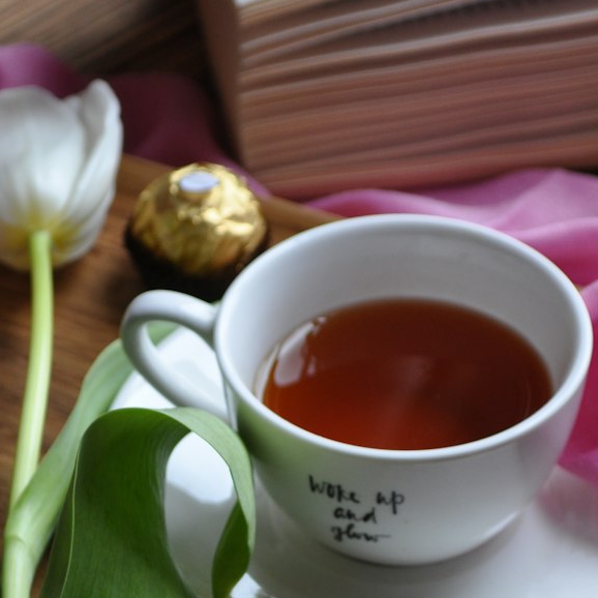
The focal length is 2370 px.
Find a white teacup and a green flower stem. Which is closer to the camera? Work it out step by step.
White teacup: pixel (384, 477), depth ≈ 57.8 cm
Green flower stem: pixel (27, 447), depth ≈ 64.4 cm
Comparison: 57.8 < 64.4
Closer to the camera: white teacup
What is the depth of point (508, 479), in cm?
58.8
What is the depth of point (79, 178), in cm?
70.4
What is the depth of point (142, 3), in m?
0.85
